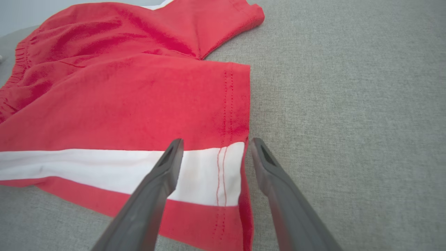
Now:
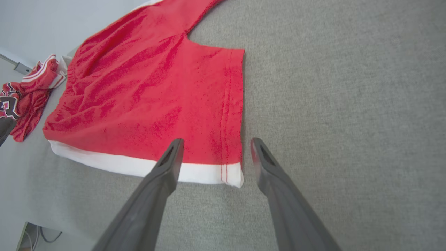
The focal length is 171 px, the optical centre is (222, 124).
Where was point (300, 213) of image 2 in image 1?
on the gripper
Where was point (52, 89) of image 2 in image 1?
out of view
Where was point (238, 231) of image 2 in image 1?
out of view
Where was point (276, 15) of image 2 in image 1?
[329, 159]
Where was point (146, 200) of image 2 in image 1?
on the gripper
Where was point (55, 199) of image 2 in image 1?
out of view
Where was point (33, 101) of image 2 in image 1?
out of view
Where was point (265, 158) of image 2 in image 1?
on the gripper
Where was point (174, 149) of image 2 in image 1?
on the gripper
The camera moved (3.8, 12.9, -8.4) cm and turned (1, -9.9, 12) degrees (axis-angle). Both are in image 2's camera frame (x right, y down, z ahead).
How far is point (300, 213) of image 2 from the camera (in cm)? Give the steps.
Match in image 1: it moves with the camera, so can't triangulate
Depth by eye ≈ 6.2 cm
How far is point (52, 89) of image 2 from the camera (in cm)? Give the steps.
Match in image 1: out of view, so can't triangulate
Depth by eye ≈ 39.0 cm
